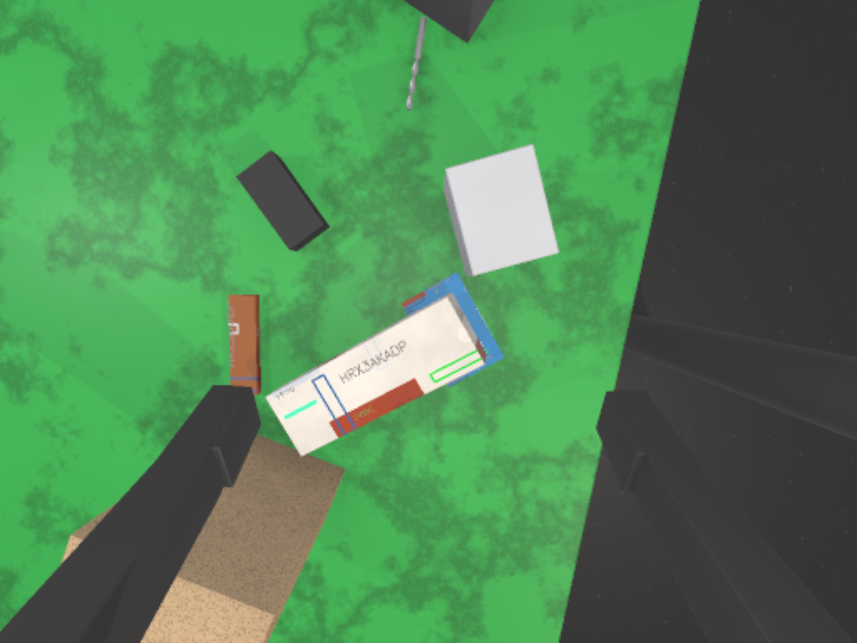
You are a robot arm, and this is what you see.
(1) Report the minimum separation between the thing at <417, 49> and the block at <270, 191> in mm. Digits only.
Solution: 89
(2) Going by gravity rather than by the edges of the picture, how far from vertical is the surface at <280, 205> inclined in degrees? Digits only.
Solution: 90
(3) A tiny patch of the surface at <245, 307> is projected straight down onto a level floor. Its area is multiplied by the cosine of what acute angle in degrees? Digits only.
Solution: 0
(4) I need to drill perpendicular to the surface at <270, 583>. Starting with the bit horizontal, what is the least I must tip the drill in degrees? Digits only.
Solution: 0
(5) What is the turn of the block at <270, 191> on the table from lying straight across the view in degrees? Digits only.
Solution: 55
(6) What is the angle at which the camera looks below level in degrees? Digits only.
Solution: 84
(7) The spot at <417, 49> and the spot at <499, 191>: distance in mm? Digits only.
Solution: 130
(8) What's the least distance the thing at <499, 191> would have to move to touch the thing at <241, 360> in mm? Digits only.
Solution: 146
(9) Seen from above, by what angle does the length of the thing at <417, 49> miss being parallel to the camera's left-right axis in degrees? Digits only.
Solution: 80
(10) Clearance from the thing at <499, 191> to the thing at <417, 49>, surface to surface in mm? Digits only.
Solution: 58
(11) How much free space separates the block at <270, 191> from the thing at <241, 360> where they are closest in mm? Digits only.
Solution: 42
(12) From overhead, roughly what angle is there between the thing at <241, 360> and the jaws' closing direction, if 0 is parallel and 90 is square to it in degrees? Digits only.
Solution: 90
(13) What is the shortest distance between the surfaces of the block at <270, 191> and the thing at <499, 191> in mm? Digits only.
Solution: 83
